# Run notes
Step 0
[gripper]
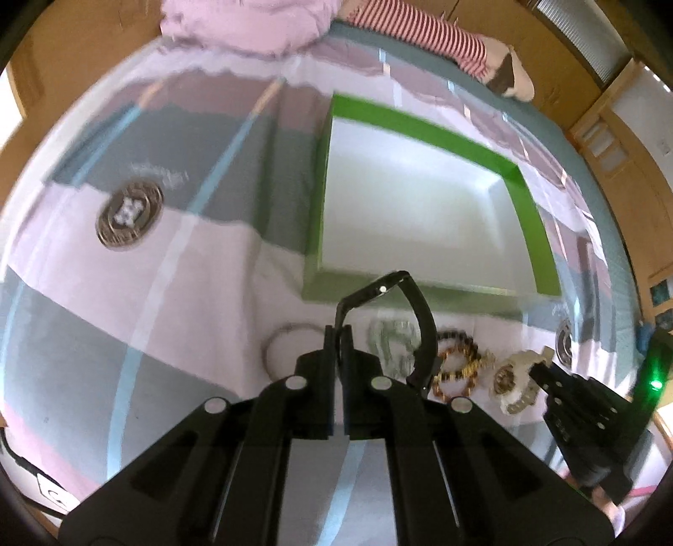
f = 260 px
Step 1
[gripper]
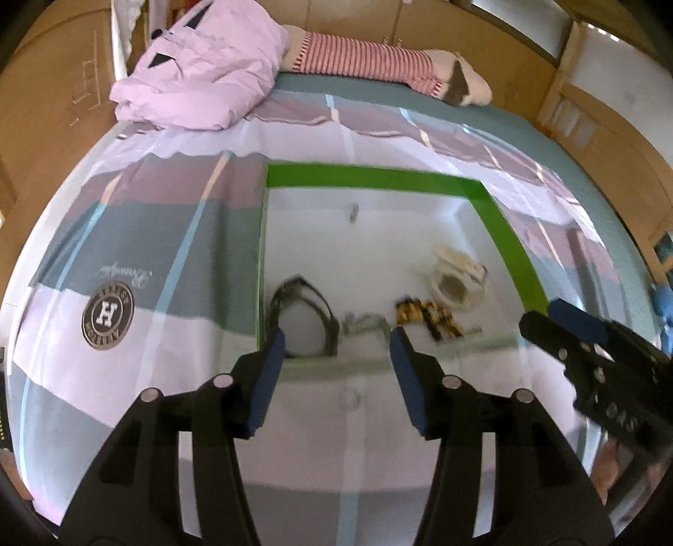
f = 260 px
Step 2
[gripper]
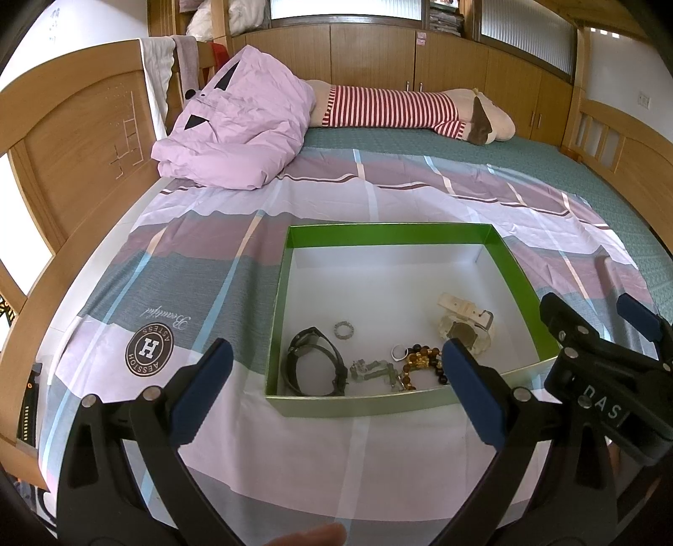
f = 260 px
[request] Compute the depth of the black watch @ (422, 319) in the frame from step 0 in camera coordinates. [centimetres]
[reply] 12.4 centimetres
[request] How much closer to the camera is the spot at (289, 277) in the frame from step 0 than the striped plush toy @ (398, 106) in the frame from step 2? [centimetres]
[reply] 64.1 centimetres
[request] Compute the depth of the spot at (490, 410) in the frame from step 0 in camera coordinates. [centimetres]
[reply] 20.4 centimetres
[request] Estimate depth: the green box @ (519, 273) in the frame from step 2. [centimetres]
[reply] 25.5 centimetres
